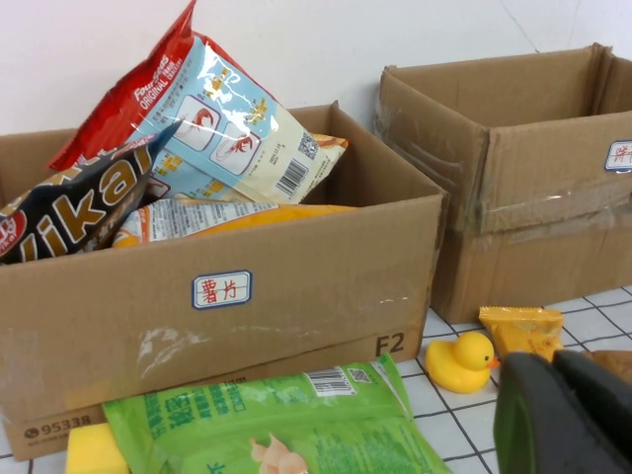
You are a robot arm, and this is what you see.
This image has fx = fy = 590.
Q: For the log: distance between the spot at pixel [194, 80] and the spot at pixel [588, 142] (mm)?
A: around 298mm
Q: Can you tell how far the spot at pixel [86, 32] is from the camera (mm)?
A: around 482mm
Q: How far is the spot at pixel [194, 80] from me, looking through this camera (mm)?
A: around 435mm
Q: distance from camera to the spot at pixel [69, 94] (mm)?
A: around 502mm
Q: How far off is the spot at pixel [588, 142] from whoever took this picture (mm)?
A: around 454mm
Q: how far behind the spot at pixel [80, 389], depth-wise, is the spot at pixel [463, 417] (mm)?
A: around 71mm
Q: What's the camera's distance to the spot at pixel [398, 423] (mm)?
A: around 378mm
